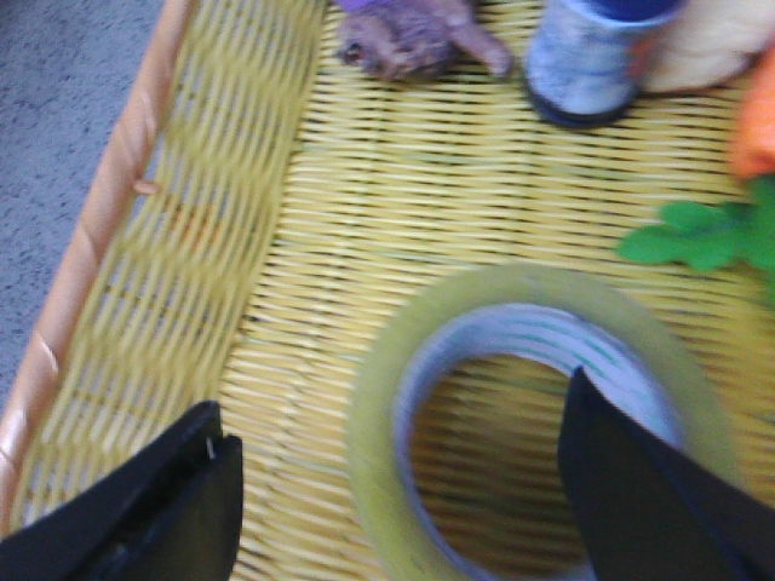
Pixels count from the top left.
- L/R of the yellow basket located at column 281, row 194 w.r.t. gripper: left
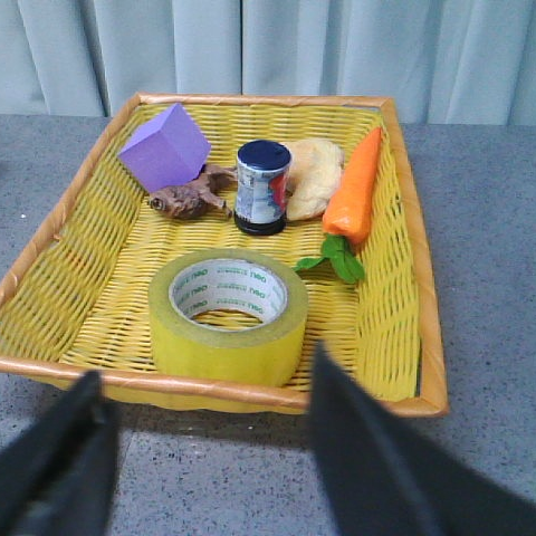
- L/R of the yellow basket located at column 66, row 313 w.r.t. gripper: left
